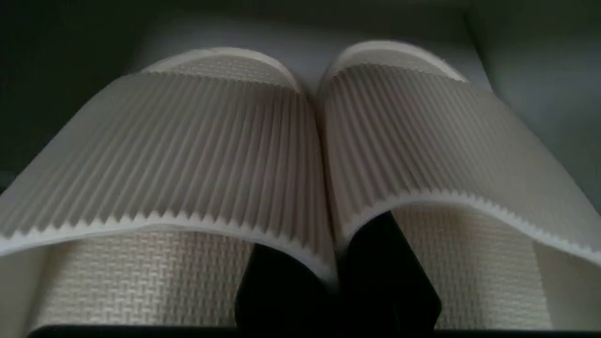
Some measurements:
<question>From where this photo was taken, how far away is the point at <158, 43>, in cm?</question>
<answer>Roughly 22.7 cm</answer>
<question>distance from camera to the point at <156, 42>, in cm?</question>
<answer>Roughly 22.7 cm</answer>
